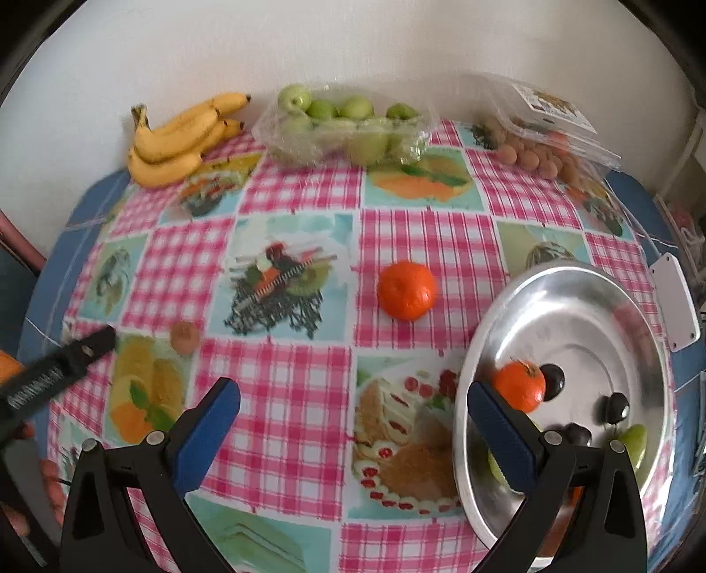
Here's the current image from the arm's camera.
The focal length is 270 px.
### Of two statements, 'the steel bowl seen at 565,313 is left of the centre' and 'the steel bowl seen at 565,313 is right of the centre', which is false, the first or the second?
The first

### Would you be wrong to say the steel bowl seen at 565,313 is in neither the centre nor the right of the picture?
Yes

